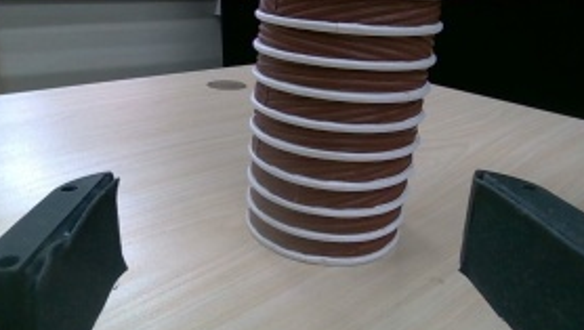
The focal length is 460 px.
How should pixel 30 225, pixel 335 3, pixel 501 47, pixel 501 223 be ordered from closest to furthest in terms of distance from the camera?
pixel 30 225 < pixel 501 223 < pixel 335 3 < pixel 501 47

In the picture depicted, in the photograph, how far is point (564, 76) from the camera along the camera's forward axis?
81.5 cm

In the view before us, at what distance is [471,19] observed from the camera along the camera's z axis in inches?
35.89

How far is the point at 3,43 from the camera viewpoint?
133.1cm

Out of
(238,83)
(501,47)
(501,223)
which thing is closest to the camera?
(501,223)

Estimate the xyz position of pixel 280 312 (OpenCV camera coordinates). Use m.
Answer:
(-0.005, 0.063, 0.195)

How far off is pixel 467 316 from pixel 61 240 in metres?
0.183

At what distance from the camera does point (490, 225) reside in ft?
0.320

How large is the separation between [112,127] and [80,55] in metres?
1.291

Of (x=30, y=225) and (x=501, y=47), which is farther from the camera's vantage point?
(x=501, y=47)

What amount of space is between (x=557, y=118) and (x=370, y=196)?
404 mm

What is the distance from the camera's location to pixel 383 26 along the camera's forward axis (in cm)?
18.8

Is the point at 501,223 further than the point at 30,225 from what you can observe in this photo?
Yes

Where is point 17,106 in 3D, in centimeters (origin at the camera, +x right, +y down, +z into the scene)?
(-26.9, -5.8, 42.3)

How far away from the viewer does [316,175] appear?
0.699 feet

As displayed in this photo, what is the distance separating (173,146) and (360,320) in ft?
0.730

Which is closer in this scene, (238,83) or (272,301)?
(272,301)

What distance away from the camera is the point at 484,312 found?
207mm

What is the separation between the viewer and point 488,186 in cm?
9.8

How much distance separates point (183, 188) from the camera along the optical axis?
292 millimetres

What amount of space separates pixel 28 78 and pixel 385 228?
1.518m

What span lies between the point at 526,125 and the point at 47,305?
516 millimetres

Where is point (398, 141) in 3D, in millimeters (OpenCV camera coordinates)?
(48, -11, 216)
